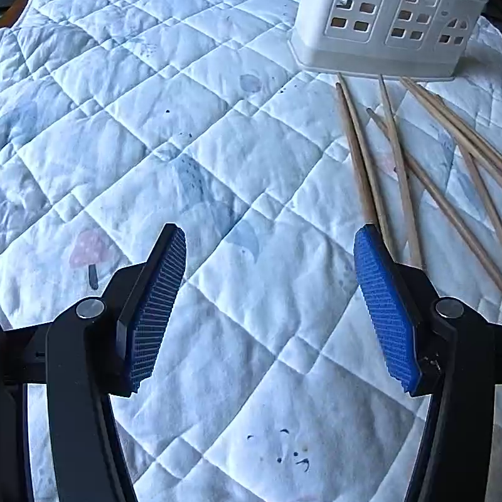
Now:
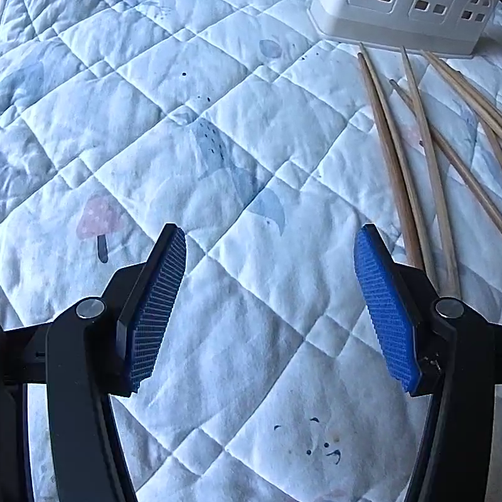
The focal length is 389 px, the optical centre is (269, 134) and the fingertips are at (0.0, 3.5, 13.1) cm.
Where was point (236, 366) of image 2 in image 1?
[212, 381]
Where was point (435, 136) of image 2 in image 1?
[409, 162]
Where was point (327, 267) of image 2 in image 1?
[298, 292]
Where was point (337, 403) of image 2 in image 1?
[306, 416]
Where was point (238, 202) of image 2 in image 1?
[216, 233]
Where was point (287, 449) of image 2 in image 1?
[259, 457]
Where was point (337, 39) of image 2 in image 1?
[316, 70]
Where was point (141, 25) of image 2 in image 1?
[128, 63]
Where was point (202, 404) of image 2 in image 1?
[182, 416]
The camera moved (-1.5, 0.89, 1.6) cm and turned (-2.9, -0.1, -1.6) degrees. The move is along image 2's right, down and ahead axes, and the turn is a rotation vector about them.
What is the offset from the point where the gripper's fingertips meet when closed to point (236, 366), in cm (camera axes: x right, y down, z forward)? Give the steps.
In image 1: (212, 381)
Lens distortion: too large to triangulate
Estimated depth ≈ 14.0 cm
Right of the camera ≈ -1.4 cm
Down from the camera ≈ 9.6 cm
Offset = (right, down, depth) - fingertips = (-1.4, 9.6, 14.0) - (0.0, 3.5, 13.1) = (-1.4, 6.1, 0.9) cm
Would the fingertips close on that exact spot? no
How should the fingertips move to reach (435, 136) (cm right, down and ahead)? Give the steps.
In image 1: (409, 162)
Lens distortion: too large to triangulate
Estimated depth ≈ 27.1 cm
Right of the camera ≈ 12.3 cm
Down from the camera ≈ 0.1 cm
Offset = (right, down, depth) - fingertips = (12.3, 0.1, 27.1) - (0.0, 3.5, 13.1) = (12.3, -3.4, 14.0) cm
Would the fingertips close on that exact spot? no
